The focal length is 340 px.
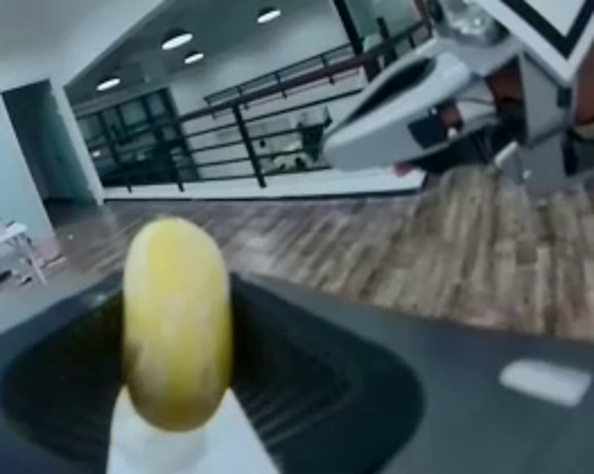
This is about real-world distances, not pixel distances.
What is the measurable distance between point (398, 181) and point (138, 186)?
3.762 meters

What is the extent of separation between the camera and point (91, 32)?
3064mm

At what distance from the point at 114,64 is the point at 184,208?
2964 mm

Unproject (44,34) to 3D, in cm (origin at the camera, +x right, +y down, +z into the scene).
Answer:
(-378.2, -297.5, 355.5)

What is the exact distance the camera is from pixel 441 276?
1.702m

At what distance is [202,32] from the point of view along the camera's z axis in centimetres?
548.9

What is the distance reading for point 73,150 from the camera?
4.353 meters

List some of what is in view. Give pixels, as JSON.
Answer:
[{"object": "soap", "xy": [177, 323]}]

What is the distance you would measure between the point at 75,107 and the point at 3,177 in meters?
1.584

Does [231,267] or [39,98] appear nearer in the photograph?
[231,267]

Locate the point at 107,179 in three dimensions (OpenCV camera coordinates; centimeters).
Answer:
(-295.6, -78.7, 480.8)

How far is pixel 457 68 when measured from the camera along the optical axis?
186 millimetres

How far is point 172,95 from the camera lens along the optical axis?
487.9 cm

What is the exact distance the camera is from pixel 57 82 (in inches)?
153.48

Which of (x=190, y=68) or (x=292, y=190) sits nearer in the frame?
(x=292, y=190)

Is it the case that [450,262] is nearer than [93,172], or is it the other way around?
[450,262]

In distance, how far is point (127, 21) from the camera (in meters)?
2.706

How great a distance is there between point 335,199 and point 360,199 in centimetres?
21.6
